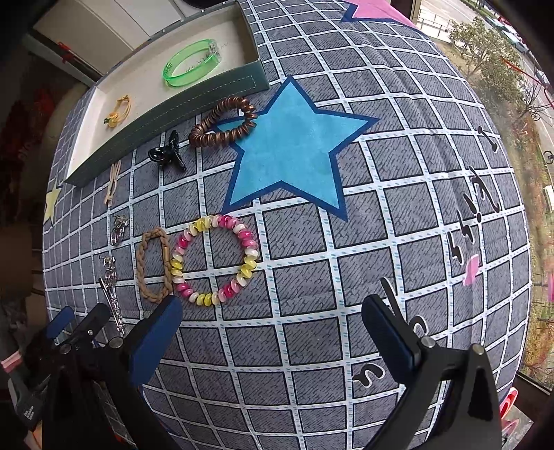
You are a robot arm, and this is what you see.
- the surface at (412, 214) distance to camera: 0.125 metres
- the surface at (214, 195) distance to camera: 0.159 metres
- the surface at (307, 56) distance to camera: 0.155 metres
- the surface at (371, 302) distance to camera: 0.094 metres
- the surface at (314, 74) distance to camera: 0.151 metres
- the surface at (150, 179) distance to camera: 0.177 metres
